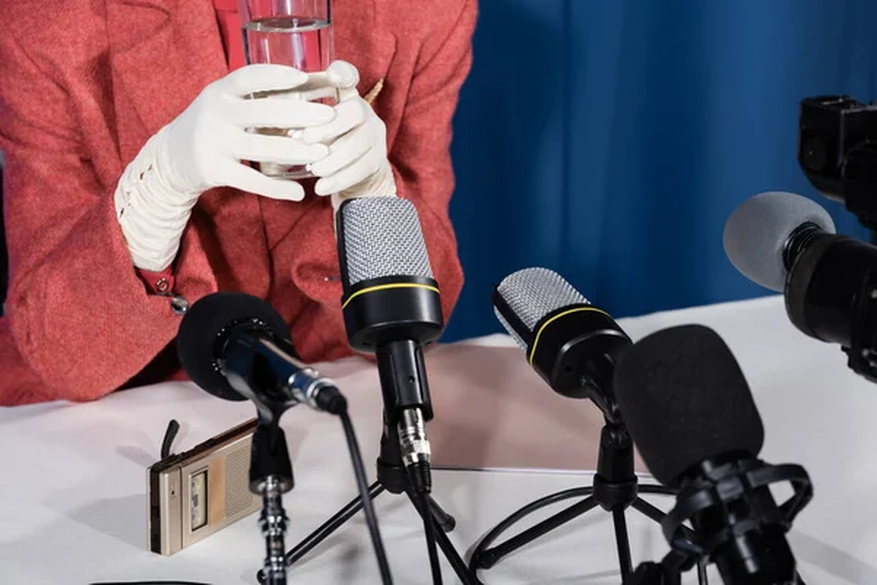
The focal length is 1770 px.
Width across the white glove near (215, 158), please.
=> about 11 centimeters
Width across the black foam windscreen near (686, 401), please.
=> about 7 centimeters
Width across the foam windscreen microphone near (249, 356), please.
=> about 6 centimeters
Width across the black microphone near (392, 312), please.
=> about 6 centimeters
Which has the larger distance to the camera, the microphone clip holder near (728, 496) or the white glove near (215, 158)?
=> the white glove
